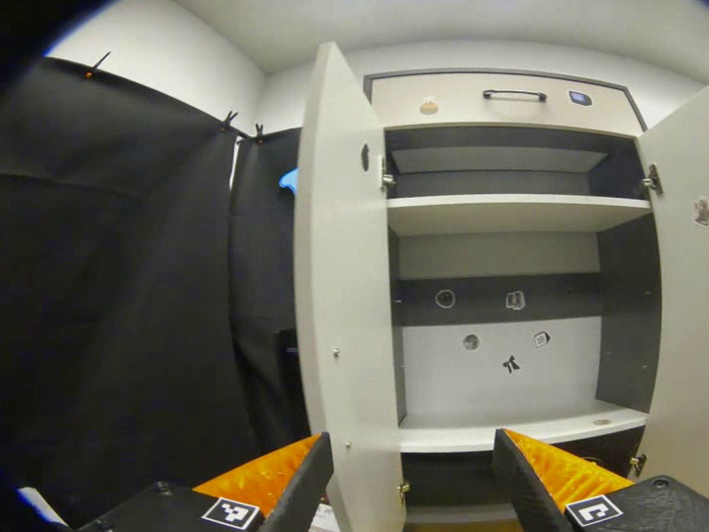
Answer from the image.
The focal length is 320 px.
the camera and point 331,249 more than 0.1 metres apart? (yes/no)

yes

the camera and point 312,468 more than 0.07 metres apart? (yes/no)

yes

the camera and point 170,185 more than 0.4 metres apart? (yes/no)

yes

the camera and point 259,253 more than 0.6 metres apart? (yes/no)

yes

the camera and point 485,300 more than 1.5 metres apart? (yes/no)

no

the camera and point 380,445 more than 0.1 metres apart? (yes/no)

yes

